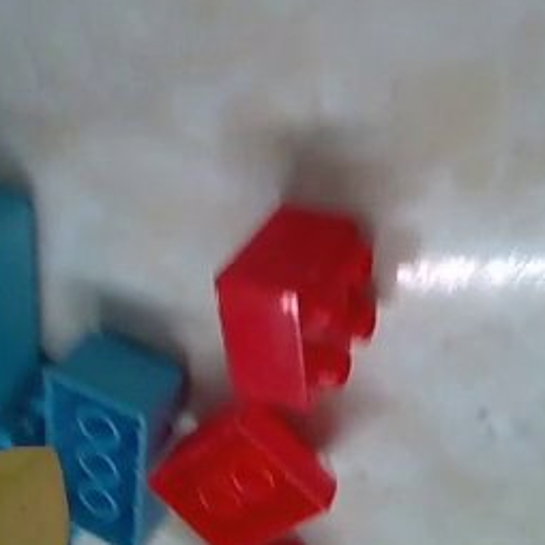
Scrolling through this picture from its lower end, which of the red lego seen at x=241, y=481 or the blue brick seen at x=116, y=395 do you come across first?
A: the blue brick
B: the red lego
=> B: the red lego
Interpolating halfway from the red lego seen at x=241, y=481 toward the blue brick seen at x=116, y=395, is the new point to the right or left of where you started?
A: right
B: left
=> B: left
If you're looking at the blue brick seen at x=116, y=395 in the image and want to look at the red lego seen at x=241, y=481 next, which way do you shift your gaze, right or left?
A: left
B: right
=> B: right
